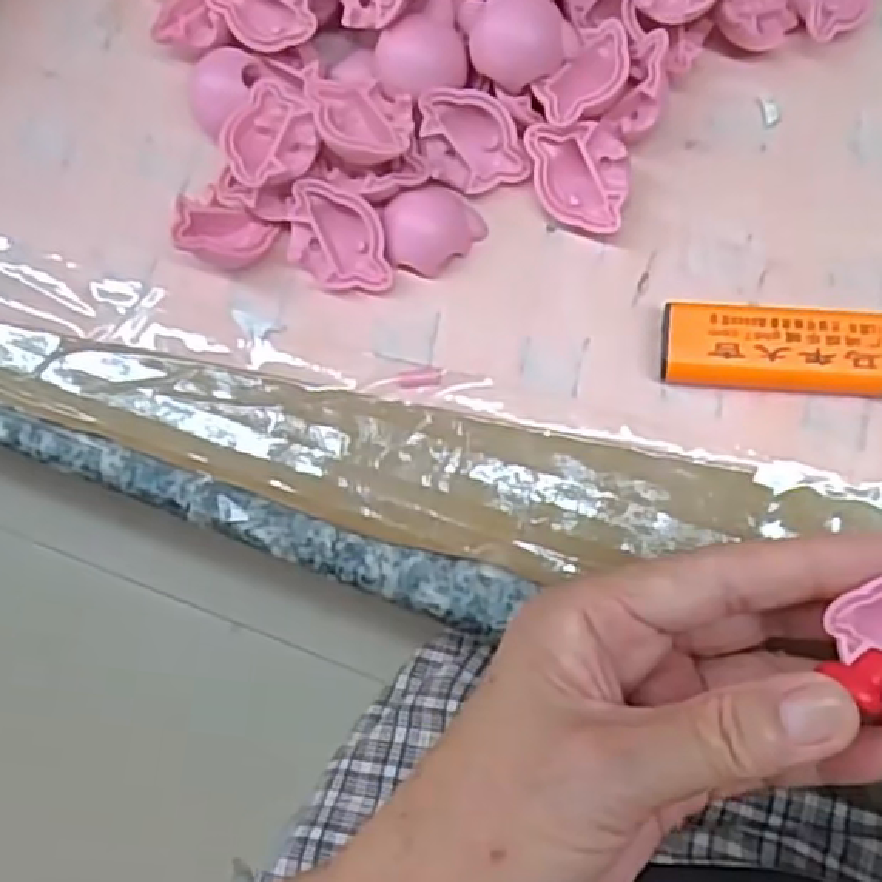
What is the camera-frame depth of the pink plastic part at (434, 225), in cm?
30.1
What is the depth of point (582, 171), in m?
0.292
